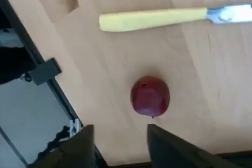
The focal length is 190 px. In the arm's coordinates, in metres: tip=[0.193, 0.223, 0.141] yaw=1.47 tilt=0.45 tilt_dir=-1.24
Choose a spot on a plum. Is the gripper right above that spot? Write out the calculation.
Plum: at (150, 97)
Where the gripper would land: (158, 61)
Error right in the picture: about 0.002 m
Error up in the picture: about -0.029 m
Picture right, in the arm's axes = (cos(yaw), sin(yaw)) = (cos(1.47), sin(1.47)) = (0.101, 0.995)
Picture up, in the arm's axes = (-sin(yaw), cos(yaw)) = (-0.995, 0.101)
Move = error right * picture right + error up * picture up = 0.002 * (0.101, 0.995) + (-0.029) * (-0.995, 0.101) = (0.029, -0.001) m
Target = tip + move = (0.193, 0.223) + (0.029, -0.001) = (0.222, 0.222) m
Distance to move = sqrt(0.029^2 + (-0.001)^2) = 0.029 m
Lined up (within 0.02 m)? 0.029 >= 0.02, so no
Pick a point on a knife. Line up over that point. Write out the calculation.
Knife: at (164, 19)
Where the gripper would land: (158, 61)
Error right in the picture: about 0.001 m
Error up in the picture: about 0.046 m
Picture right, in the arm's axes = (cos(yaw), sin(yaw)) = (cos(1.47), sin(1.47)) = (0.101, 0.995)
Picture up, in the arm's axes = (-sin(yaw), cos(yaw)) = (-0.995, 0.101)
Move = error right * picture right + error up * picture up = 0.001 * (0.101, 0.995) + 0.046 * (-0.995, 0.101) = (-0.046, 0.006) m
Target = tip + move = (0.193, 0.223) + (-0.046, 0.006) = (0.147, 0.229) m
Distance to move = sqrt((-0.046)^2 + 0.006^2) = 0.046 m
Lined up already (within 0.02 m)? 0.046 >= 0.02, so no
